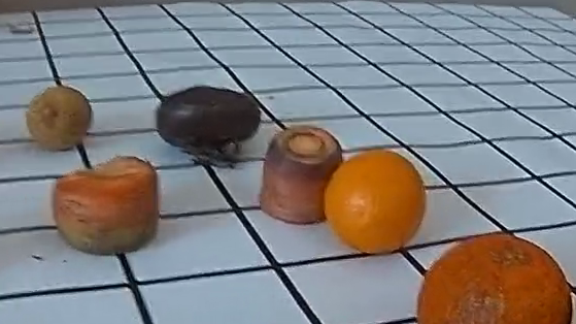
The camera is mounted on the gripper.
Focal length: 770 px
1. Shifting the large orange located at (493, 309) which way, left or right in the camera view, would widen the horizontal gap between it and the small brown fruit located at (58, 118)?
right
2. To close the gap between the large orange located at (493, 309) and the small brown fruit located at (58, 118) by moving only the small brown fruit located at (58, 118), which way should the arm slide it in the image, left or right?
right
